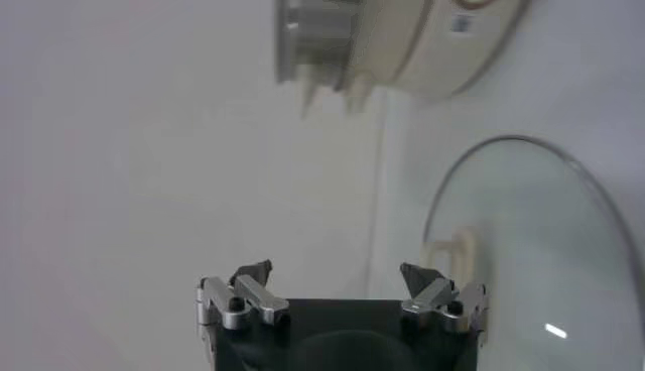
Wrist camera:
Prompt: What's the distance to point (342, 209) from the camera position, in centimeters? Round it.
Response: 72 cm.

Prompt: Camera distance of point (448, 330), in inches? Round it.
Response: 6 in.

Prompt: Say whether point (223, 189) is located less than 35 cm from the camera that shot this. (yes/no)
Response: No.

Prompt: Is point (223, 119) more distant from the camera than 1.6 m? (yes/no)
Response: No.

